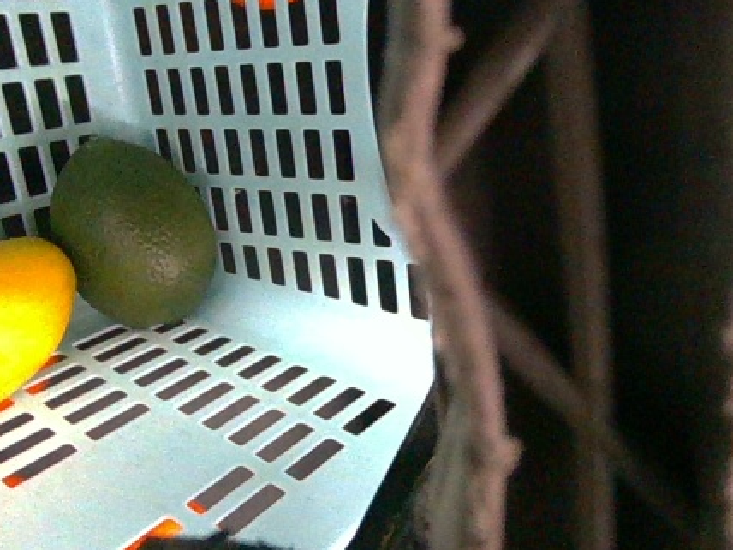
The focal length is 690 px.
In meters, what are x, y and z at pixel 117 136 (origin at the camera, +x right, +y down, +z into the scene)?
(-0.114, -0.064, 0.323)

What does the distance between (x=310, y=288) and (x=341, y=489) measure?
0.105 m

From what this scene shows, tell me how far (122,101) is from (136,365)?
121 millimetres

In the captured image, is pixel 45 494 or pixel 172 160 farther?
pixel 172 160

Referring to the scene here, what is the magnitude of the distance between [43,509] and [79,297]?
0.111m

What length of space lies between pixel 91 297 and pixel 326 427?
11.5cm

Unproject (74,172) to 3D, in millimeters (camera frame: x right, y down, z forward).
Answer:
(-118, -42, 285)

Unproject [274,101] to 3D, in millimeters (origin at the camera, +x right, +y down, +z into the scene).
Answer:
(-37, -70, 279)

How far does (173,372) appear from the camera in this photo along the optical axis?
28.8 cm

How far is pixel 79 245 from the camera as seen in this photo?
283 mm

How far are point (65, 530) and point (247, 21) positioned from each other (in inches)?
7.49

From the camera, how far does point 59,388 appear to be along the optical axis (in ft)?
0.911

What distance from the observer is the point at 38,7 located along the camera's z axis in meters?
0.292

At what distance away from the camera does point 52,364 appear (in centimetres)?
29.2

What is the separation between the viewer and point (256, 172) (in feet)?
0.976

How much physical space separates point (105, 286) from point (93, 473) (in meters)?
0.081

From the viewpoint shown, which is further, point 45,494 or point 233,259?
point 233,259

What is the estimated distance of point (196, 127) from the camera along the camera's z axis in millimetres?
306

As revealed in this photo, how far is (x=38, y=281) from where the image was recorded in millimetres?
256

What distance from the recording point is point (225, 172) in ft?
1.008
